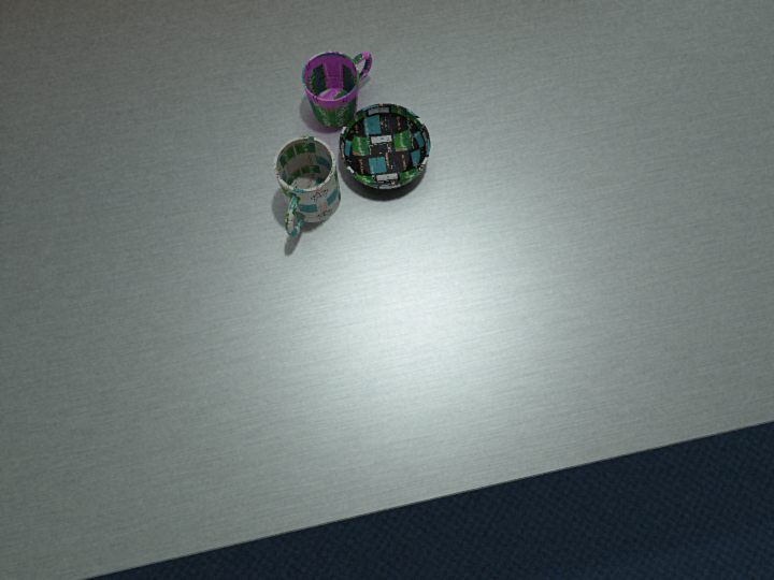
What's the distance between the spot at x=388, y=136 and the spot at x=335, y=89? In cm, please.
about 11.1 cm
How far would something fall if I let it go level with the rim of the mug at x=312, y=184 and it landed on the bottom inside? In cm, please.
about 9.3 cm
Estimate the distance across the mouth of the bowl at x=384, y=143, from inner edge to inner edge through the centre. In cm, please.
about 11.9 cm
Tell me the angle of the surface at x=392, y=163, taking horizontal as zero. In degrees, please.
about 0 deg
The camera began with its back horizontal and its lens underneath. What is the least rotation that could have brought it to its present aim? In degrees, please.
about 16 deg
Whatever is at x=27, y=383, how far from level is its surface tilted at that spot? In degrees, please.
about 0 deg
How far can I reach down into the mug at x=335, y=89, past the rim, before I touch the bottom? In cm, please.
about 7.4 cm
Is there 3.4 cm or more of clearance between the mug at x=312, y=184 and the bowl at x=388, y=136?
no
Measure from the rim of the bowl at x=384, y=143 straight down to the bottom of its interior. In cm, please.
about 3.7 cm
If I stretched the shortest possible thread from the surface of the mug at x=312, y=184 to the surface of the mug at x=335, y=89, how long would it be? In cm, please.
about 6.8 cm
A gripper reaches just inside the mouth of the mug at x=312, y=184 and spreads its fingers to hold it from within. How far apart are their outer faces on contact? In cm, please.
about 7.0 cm
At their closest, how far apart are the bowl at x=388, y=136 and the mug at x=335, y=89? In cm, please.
about 1.1 cm
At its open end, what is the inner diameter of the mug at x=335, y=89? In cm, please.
about 7.4 cm
